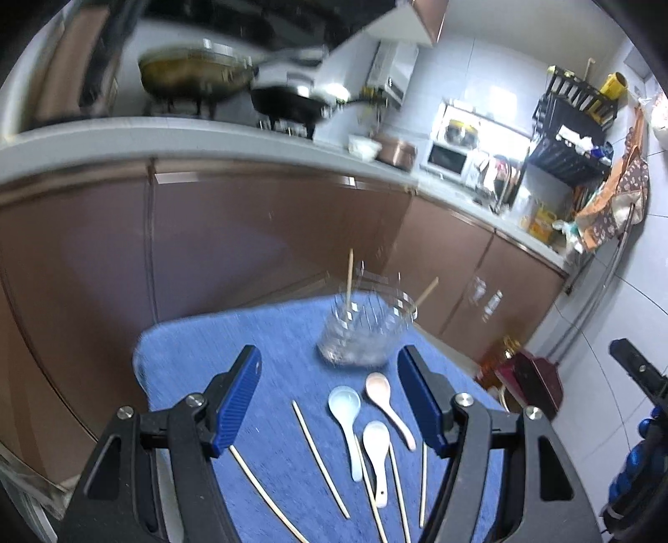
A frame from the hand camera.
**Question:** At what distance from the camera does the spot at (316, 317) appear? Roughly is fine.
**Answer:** About 22 inches.

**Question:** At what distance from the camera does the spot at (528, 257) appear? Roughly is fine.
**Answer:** About 37 inches.

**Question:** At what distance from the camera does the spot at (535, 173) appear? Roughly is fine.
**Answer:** About 46 inches.

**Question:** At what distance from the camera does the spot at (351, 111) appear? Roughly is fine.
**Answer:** About 53 inches.

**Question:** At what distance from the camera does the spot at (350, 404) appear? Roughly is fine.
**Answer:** About 14 inches.

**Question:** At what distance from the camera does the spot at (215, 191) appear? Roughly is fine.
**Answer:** About 15 inches.

